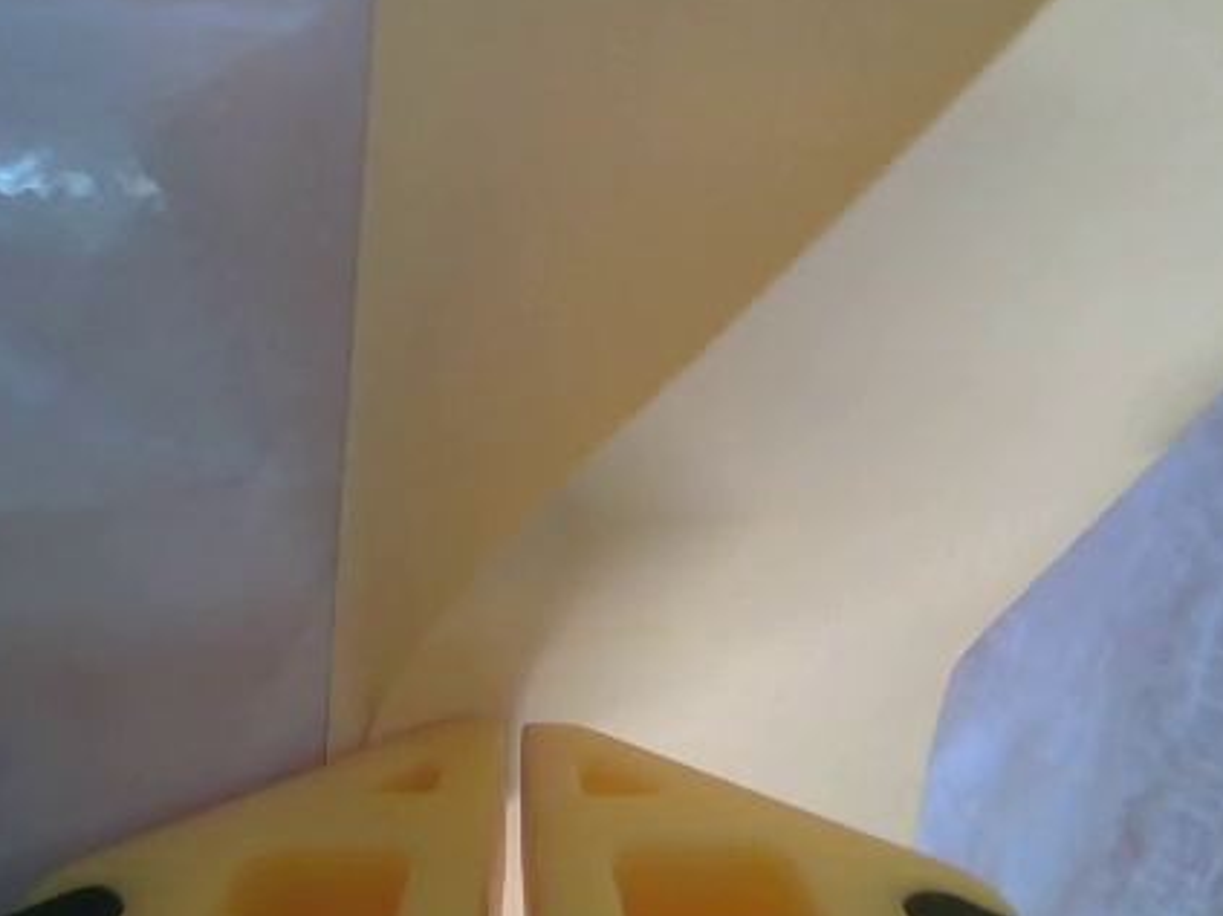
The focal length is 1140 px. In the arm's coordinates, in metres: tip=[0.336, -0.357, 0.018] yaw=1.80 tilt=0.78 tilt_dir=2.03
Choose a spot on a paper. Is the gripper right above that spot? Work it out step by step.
Paper: pixel (753, 290)
Where the gripper would land: (491, 761)
Gap right in the image ≈ 0.031 m
Gap up in the image ≈ 0.036 m
Image right, in the arm's axes = (cos(yaw), sin(yaw)) = (cos(1.80), sin(1.80)) = (-0.227, 0.974)
Image up, in the arm's axes = (-sin(yaw), cos(yaw)) = (-0.974, -0.227)
Move = gap right × image right + gap up × image up = 0.031 × (-0.227, 0.974) + 0.036 × (-0.974, -0.227) = (-0.042, 0.022) m
New position = tip + move = (0.336, -0.357) + (-0.042, 0.022) = (0.294, -0.335) m
Length of the move = √((-0.042)² + 0.022²) = 0.047 m
Lined up (within 0.02 m)? 0.047 ≥ 0.02, so no
